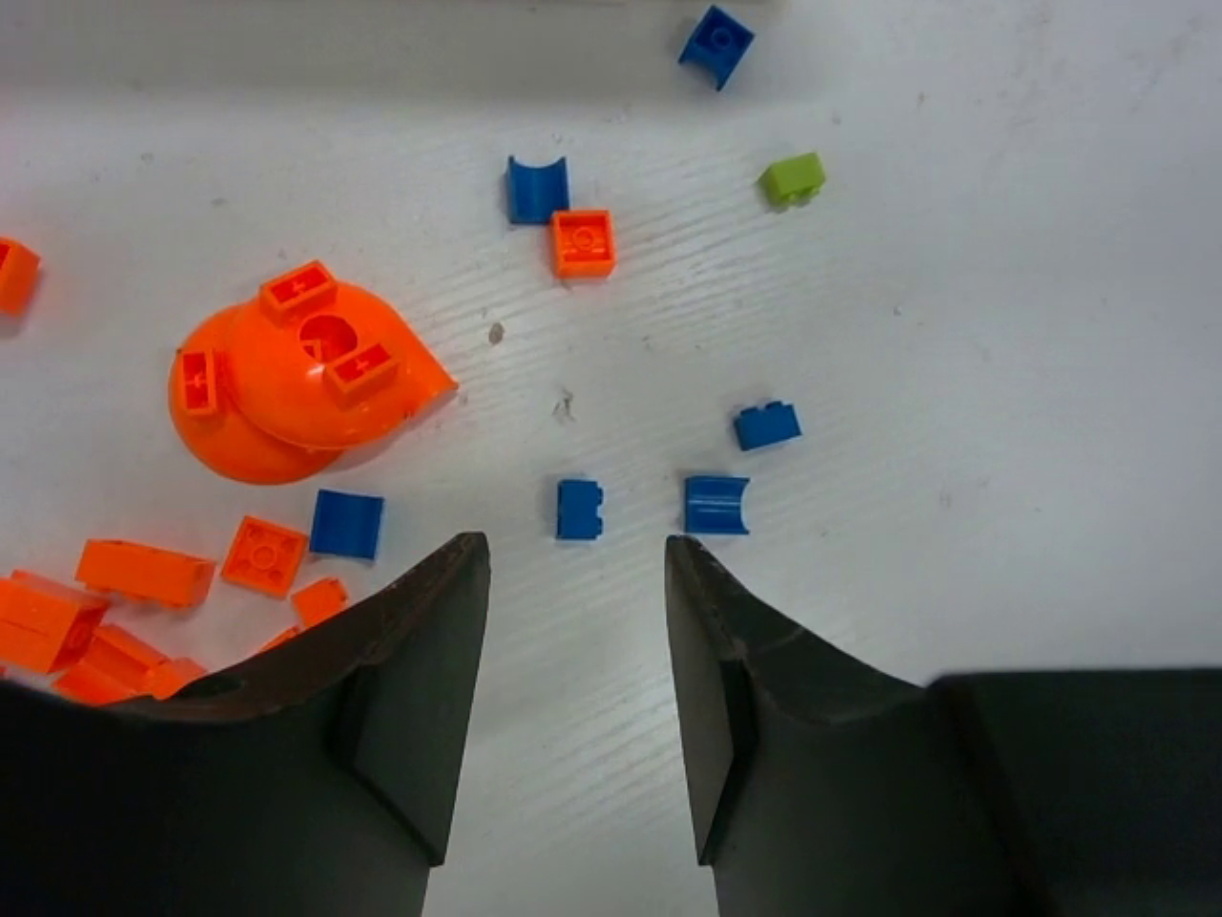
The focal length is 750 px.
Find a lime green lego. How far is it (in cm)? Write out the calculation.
Location: (795, 180)
Opposite edges: (764, 189), (823, 173)
Apparent size = √((823 − 764)² + (189 − 173)²) = 61 px
Physical size ≈ 1.8 cm
Distance from the camera = focal length × physical size ÷ apparent size = 750 × 1.8 ÷ 61 = 22.1 cm
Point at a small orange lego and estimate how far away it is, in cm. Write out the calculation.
Location: (264, 554)
Opposite edges: (232, 545), (297, 568)
Apparent size = √((297 − 232)² + (568 − 545)²) = 69 px
Physical size ≈ 1.6 cm
Distance from the camera = focal length × physical size ÷ apparent size = 750 × 1.6 ÷ 69 = 17.4 cm
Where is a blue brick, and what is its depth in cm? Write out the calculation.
Location: (346, 530)
Opposite edges: (314, 520), (379, 529)
Apparent size = √((379 − 314)² + (529 − 520)²) = 66 px
Physical size ≈ 1.5 cm
Distance from the camera = focal length × physical size ÷ apparent size = 750 × 1.5 ÷ 66 = 17.0 cm
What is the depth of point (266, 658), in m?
0.086
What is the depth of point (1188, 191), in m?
0.263
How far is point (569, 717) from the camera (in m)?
0.198
